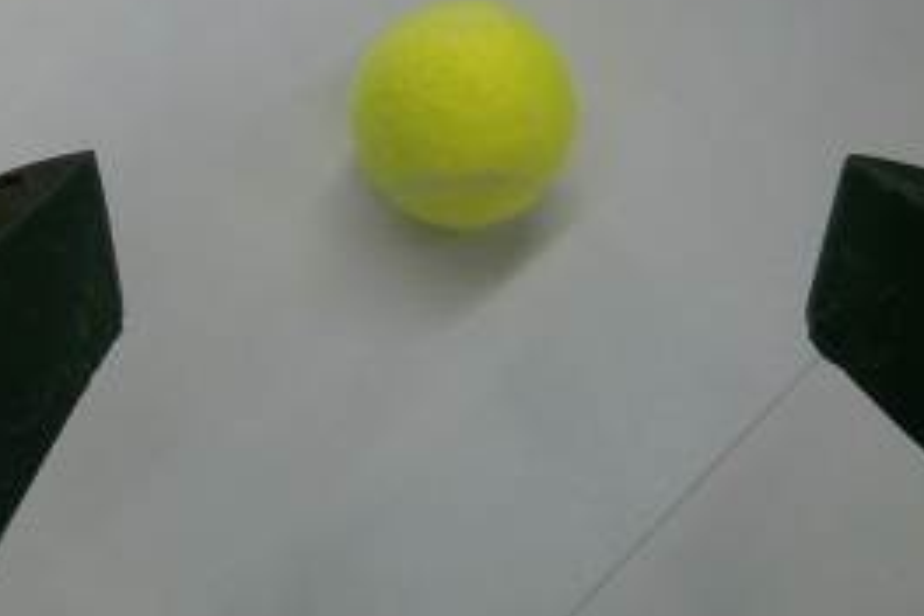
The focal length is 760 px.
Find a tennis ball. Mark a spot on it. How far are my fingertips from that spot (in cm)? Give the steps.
Where the fingertips would meet: at (449, 219), depth ≈ 10.8 cm
Tennis ball: at (463, 99), depth ≈ 19.6 cm
Ahead = object depth - fingertip depth = 19.6 - 10.8 = 8.8 cm
Right of the fingertips ≈ 0.8 cm
Down from the fingertips ≈ -3.5 cm
Total distance = √(ahead² + right² + down²) = √(8.8² + 0.8² + (-3.5)²) = 9.5 cm
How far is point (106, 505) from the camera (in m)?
0.196
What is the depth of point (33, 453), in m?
0.076
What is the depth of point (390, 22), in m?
0.284
